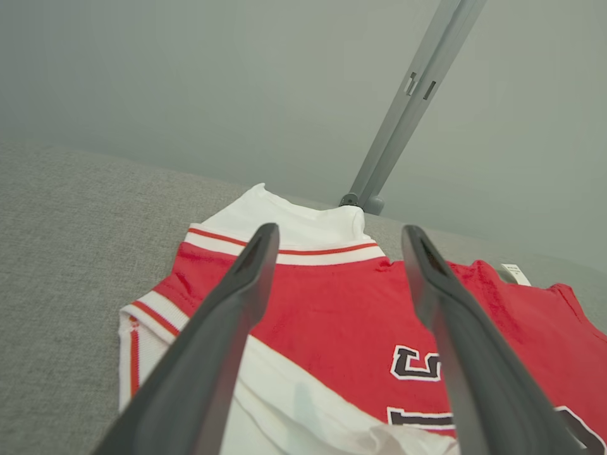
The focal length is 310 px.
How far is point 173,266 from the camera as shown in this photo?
0.20 m

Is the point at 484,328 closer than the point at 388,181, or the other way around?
the point at 484,328

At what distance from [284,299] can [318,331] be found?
3.0 centimetres

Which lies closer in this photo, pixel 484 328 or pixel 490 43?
pixel 484 328

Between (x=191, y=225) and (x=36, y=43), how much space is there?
0.47m

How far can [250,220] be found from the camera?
0.26 metres

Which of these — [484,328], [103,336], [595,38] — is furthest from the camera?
[595,38]

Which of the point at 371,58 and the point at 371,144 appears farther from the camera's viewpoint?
the point at 371,144

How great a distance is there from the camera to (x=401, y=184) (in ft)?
2.19

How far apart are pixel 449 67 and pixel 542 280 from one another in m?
0.39

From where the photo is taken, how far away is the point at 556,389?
0.705 ft

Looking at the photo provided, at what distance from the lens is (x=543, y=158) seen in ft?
2.11

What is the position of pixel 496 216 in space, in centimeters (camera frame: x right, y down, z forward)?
(48.7, -2.8, 73.9)

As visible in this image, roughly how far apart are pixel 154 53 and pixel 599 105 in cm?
85.2

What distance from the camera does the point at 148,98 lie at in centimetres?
51.1

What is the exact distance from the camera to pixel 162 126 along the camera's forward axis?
0.54 metres

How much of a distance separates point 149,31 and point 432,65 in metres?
0.46

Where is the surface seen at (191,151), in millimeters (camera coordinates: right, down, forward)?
(-204, -139, 575)

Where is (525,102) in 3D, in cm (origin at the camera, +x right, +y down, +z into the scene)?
(44.1, -24.8, 56.3)

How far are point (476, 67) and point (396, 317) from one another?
1.724ft

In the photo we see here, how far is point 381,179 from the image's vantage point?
651 mm

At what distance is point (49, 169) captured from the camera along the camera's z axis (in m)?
0.25

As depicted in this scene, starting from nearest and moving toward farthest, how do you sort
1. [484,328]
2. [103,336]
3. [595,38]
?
[484,328], [103,336], [595,38]
